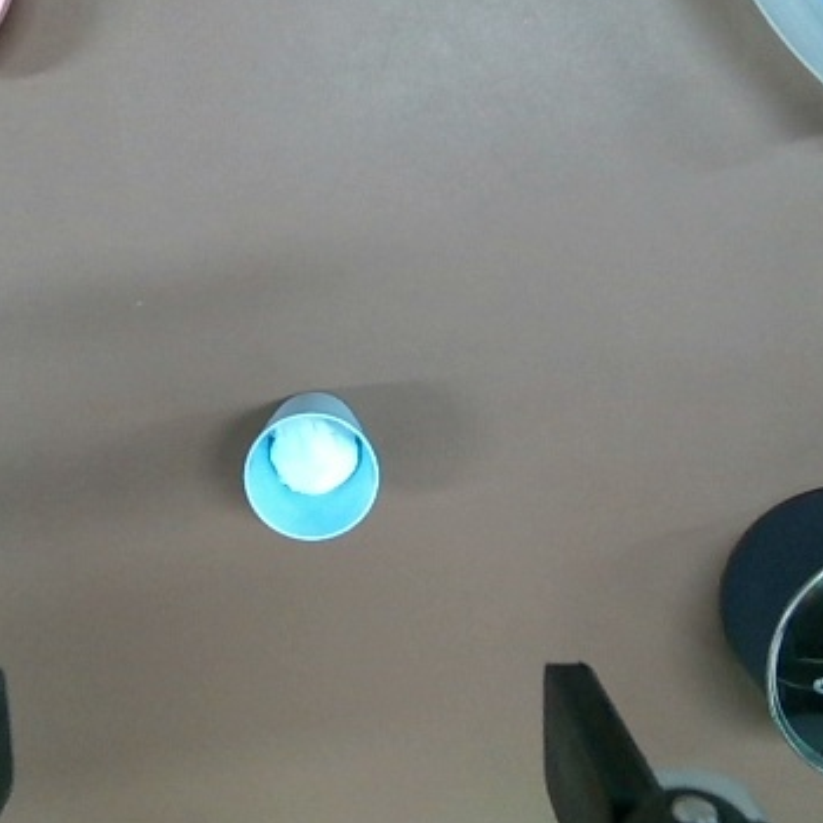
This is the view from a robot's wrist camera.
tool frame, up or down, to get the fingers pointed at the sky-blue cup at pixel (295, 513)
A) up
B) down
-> B
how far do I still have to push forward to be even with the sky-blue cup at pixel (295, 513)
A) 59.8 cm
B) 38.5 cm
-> B
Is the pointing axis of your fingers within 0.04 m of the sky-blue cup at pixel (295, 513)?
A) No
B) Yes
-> A
